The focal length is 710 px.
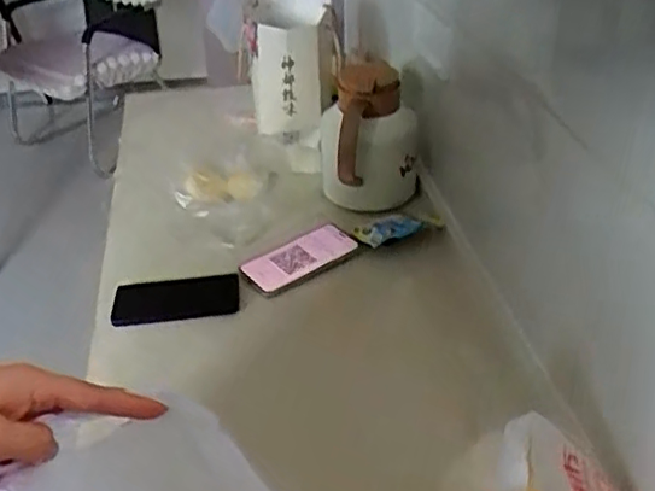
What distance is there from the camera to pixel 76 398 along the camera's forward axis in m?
0.424

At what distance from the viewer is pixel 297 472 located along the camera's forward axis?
80.3 centimetres

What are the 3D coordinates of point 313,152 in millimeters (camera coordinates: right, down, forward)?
(-20, -132, 1011)

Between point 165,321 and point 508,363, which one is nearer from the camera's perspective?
point 508,363

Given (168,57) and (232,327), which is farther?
(168,57)

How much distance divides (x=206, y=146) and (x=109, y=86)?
102.2 centimetres

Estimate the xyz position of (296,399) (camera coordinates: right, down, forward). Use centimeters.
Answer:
(-3.7, 18.6, 85.6)

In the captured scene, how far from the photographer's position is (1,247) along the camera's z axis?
7.099ft

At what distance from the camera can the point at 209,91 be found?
1.290 m

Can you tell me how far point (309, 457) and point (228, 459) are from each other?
1.112 feet

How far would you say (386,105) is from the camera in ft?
2.783

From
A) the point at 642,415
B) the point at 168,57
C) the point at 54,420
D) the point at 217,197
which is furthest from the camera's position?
the point at 168,57

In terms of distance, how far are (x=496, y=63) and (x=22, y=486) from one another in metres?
0.578

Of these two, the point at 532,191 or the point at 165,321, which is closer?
the point at 165,321

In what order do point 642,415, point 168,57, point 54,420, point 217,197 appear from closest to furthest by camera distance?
point 54,420 → point 642,415 → point 217,197 → point 168,57

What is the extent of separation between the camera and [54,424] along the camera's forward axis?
43.5 centimetres

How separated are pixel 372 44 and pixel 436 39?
0.259m

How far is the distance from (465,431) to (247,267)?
34.4 cm

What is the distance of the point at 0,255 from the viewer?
213.1cm

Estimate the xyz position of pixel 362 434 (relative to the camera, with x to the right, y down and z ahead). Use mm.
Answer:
(40, 218, 817)

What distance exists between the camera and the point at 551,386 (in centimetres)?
70.3

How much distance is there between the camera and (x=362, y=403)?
83.4 centimetres

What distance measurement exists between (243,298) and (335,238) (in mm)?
159
